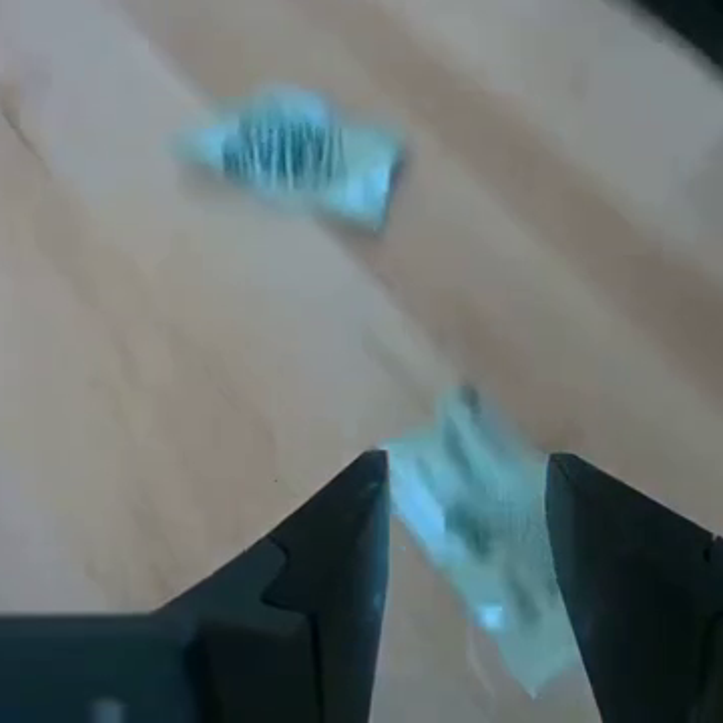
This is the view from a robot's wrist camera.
In the real world, how long is the crinkled packet at pixel column 318, row 161? Measure in cm. Tell me briefly. Answer: Estimated 5cm.
I want to know how far the crinkled packet at pixel column 318, row 161 is from the camera. Measure in cm. Tell me briefly. Answer: 17cm, roughly.
